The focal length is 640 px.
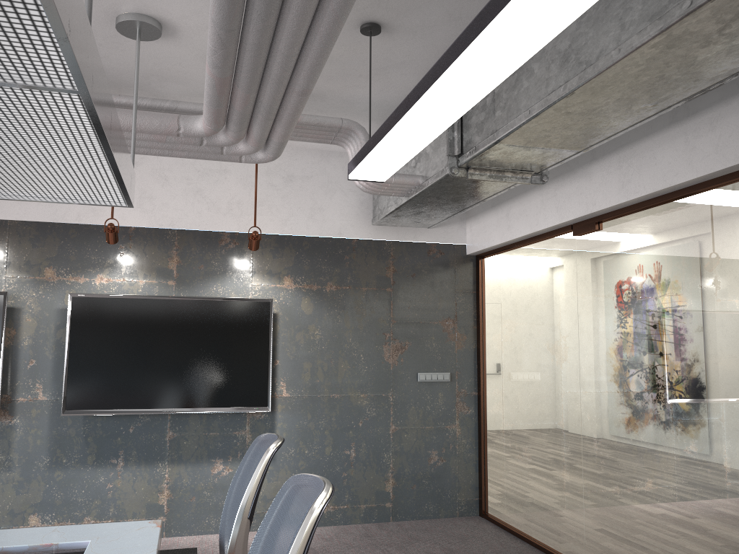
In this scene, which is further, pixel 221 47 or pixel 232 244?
pixel 232 244

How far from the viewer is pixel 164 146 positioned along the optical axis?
4.09m

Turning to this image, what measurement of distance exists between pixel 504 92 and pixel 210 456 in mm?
3740

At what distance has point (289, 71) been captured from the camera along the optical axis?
2.98 m

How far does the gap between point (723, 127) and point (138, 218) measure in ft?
14.2

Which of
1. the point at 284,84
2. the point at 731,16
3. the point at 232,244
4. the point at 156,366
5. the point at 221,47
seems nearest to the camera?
the point at 731,16

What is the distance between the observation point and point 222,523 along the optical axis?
9.17 feet

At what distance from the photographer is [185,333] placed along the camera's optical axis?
527cm

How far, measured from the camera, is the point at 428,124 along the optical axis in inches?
104

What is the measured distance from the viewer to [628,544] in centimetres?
398

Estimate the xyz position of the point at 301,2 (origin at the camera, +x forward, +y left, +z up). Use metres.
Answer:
(2.36, 0.25, 1.01)

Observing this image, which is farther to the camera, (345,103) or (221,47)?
(345,103)

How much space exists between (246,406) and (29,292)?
6.40 feet

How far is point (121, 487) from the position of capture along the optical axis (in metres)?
5.14

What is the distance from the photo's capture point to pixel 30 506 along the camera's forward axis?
16.2 ft

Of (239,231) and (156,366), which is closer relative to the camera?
(156,366)

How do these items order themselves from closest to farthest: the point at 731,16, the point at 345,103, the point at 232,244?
the point at 731,16
the point at 345,103
the point at 232,244

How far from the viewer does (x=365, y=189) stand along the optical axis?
195 inches

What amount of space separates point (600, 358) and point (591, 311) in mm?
332

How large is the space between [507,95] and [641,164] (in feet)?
3.25

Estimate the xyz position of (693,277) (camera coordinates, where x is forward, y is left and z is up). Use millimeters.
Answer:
(3540, -1794, -2)

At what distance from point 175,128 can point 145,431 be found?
267cm

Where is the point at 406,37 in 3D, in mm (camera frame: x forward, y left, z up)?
(3755, -218, 1408)
